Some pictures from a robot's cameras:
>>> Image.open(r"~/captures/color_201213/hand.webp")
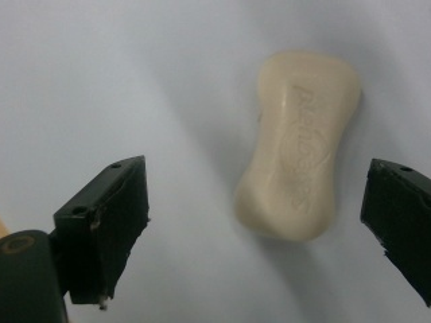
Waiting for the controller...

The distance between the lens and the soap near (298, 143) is 13.3 cm.
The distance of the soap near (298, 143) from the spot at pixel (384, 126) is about 6.6 cm.
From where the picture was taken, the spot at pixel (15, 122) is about 17.3 cm away.
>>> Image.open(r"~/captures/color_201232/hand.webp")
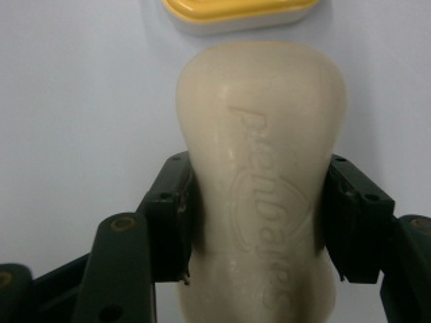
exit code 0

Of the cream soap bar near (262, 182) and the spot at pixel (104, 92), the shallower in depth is the cream soap bar near (262, 182).
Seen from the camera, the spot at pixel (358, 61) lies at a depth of 19.2 cm.
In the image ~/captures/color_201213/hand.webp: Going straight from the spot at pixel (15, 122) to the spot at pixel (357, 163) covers 19.9 cm.
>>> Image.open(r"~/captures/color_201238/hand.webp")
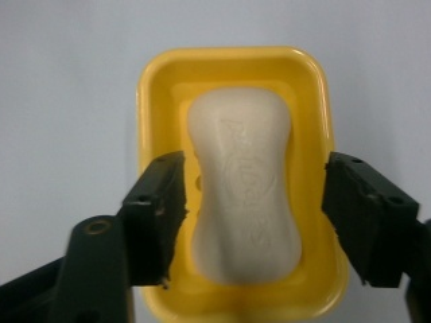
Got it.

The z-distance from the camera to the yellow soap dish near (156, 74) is 14.3 cm.
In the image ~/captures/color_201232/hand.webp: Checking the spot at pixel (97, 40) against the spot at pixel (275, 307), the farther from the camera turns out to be the spot at pixel (97, 40).
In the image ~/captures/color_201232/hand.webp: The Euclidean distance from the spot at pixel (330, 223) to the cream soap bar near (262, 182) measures 2.4 cm.
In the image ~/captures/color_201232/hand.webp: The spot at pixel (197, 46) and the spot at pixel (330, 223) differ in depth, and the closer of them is the spot at pixel (330, 223).
